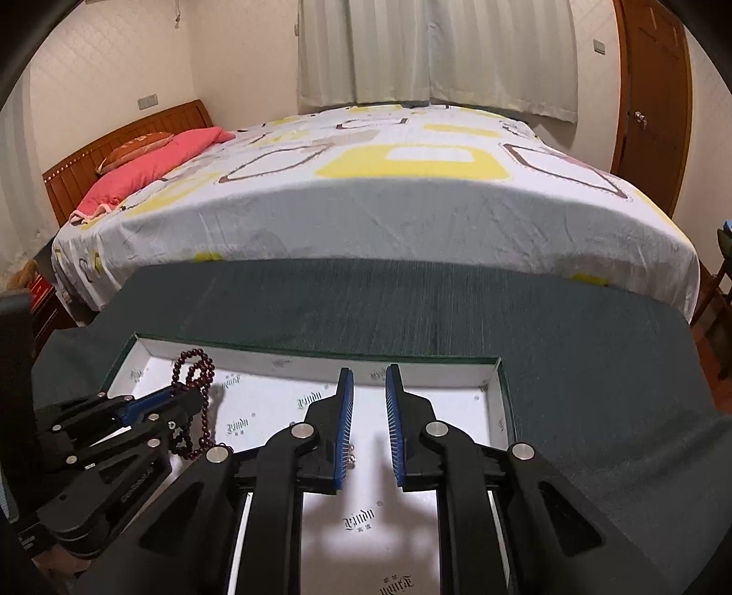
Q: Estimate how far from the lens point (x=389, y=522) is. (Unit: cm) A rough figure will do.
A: 12 centimetres
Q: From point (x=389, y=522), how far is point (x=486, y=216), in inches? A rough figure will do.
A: 12 inches
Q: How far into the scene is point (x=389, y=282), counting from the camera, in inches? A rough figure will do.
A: 12 inches
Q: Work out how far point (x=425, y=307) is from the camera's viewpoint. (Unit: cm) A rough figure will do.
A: 26 centimetres
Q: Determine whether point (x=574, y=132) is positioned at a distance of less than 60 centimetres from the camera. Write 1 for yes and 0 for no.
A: 0
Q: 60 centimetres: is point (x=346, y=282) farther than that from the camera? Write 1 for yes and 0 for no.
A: 0
